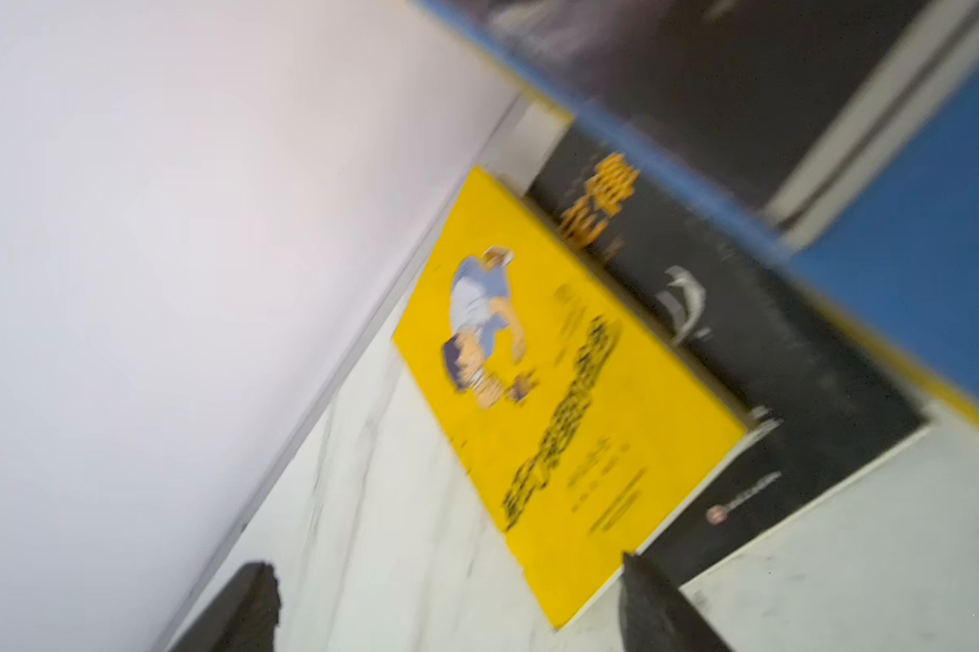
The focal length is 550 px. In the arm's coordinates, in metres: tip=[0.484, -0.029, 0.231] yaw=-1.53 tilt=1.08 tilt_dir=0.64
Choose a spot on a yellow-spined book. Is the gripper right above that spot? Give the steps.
Yellow-spined book: pixel (587, 429)
Spot straight below the gripper: (798, 524)
Gap right in the image ~ -0.076 m
Gap up in the image ~ 0.040 m
Image right, in the arm's axes = (cos(yaw), sin(yaw)) = (cos(-1.53), sin(-1.53)) = (0.041, -0.999)
Image up, in the arm's axes = (-sin(yaw), cos(yaw)) = (0.999, 0.041)
Move = gap right * image right + gap up * image up = -0.076 * (0.041, -0.999) + 0.040 * (0.999, 0.041) = (0.037, 0.078) m
Goal = tip + move = (0.484, -0.029) + (0.037, 0.078) = (0.521, 0.049) m
Length of the move = sqrt(0.037**2 + 0.078**2) = 0.086 m
Lined up (within 0.02 m)? 0.086 >= 0.02, so no
